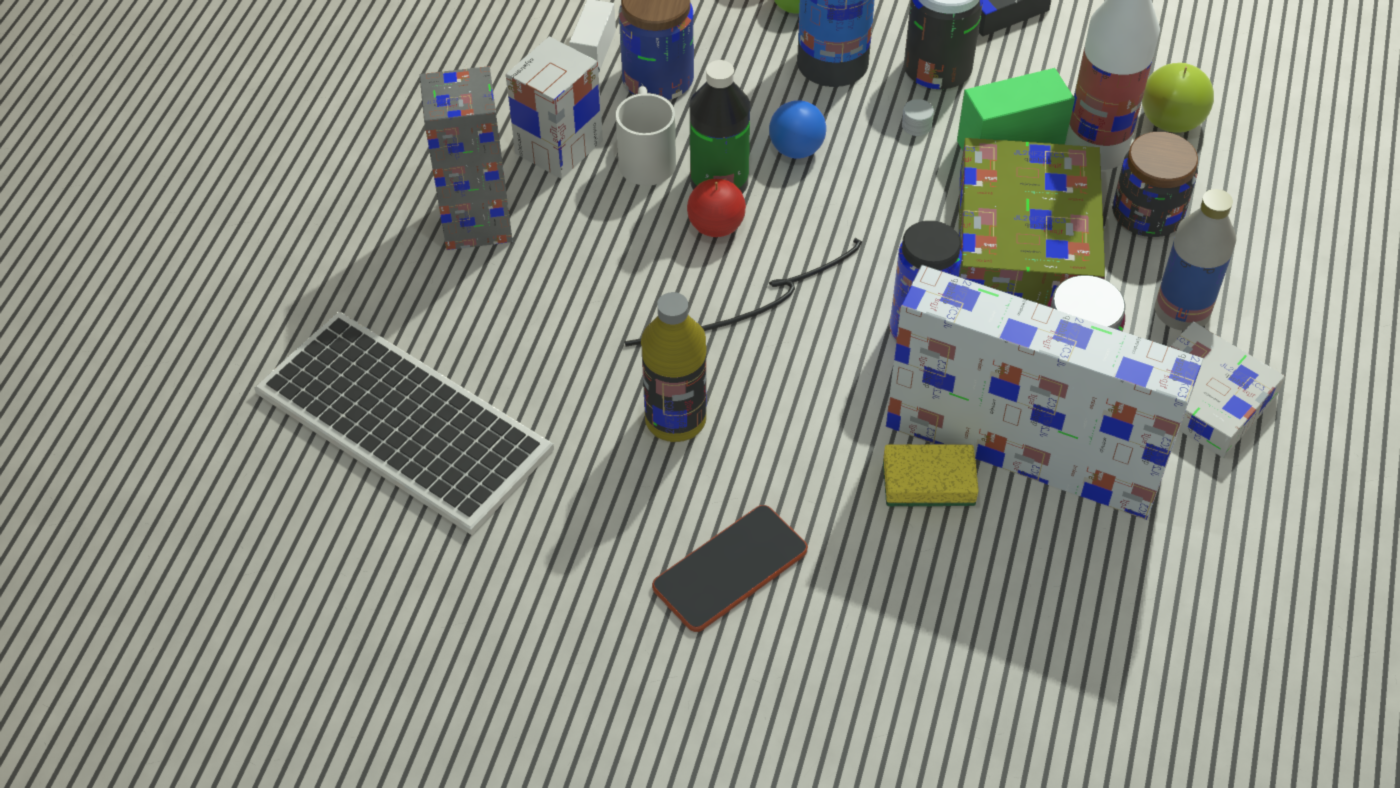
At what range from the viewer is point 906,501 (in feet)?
6.031

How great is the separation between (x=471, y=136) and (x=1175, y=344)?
773 millimetres

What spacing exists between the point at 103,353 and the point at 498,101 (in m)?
0.556

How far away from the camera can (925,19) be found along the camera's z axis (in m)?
2.127

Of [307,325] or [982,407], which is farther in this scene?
[307,325]

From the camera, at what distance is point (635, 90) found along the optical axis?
2190mm

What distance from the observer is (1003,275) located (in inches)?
77.52

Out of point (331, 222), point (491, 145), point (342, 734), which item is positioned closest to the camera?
point (342, 734)

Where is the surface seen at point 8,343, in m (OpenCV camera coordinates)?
(-0.749, -0.055, 1.980)

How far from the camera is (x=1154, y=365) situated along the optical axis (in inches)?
67.06

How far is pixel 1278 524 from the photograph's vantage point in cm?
183.1

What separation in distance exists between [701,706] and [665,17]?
2.706 ft

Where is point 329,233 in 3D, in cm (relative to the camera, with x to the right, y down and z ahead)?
(-42.0, -18.2, 207.4)

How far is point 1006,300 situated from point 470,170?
0.599 m

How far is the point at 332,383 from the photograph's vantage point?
192.7 centimetres

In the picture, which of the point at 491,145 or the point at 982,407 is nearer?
the point at 982,407

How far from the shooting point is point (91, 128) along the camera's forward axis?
2.177 metres

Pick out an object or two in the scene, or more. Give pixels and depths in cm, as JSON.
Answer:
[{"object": "mug", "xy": [646, 138], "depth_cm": 205.6}, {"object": "box", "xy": [466, 157], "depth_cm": 194.7}]
